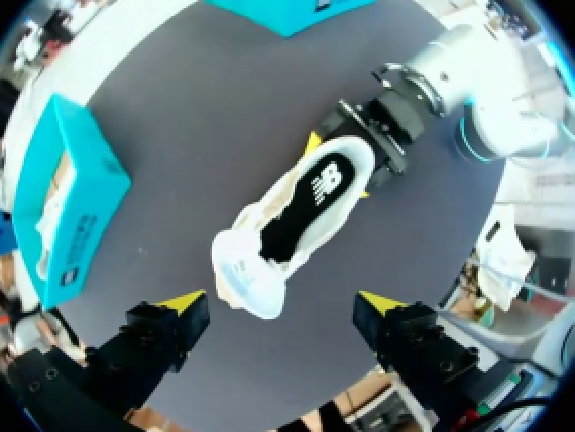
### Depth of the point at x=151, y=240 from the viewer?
Estimated at 310 millimeters.

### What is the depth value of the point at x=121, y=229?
That's 304 millimeters.

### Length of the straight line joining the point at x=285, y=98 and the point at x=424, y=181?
Approximately 305 millimeters.

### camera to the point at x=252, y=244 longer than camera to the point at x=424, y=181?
No.

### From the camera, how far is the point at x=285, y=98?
The depth is 313 millimeters.

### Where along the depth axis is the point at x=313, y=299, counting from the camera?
I'd estimate 333 millimeters.

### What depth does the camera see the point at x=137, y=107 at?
The camera is 293 millimeters from the point at x=137, y=107.

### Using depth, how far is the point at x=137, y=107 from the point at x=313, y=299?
I get 505 millimeters.

